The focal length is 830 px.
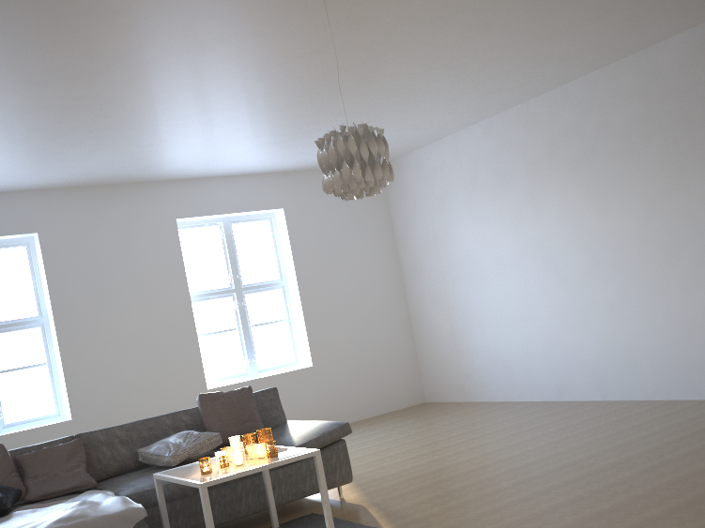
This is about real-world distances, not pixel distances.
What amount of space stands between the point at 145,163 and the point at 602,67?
3.96 meters

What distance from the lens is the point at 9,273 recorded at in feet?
25.1

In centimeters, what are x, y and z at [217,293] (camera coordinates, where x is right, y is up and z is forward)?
(-139, -30, 861)

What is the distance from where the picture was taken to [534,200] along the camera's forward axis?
25.3 ft

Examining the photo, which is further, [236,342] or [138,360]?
[236,342]

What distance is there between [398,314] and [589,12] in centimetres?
479

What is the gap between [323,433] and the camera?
5296 millimetres

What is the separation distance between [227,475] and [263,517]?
129 centimetres

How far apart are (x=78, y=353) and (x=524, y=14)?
16.1 feet

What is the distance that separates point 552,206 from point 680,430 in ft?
8.72

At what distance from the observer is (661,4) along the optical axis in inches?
215

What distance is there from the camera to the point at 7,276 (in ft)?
25.0

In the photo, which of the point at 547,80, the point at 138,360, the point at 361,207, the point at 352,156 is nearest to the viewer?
the point at 352,156

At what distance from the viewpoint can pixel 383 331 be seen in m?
9.36

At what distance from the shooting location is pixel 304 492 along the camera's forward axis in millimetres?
5151

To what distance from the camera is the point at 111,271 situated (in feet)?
25.8

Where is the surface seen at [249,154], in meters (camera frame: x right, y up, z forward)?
(-0.95, 1.01, 7.76)

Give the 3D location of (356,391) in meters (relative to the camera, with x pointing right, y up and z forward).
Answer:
(0.04, -1.40, 9.06)

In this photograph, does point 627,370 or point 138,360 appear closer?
point 627,370

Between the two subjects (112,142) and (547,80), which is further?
(547,80)

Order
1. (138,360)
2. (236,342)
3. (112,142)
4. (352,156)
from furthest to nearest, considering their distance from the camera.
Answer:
(236,342) → (138,360) → (112,142) → (352,156)

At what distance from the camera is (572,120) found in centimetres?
723

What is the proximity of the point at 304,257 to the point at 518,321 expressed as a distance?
240 centimetres
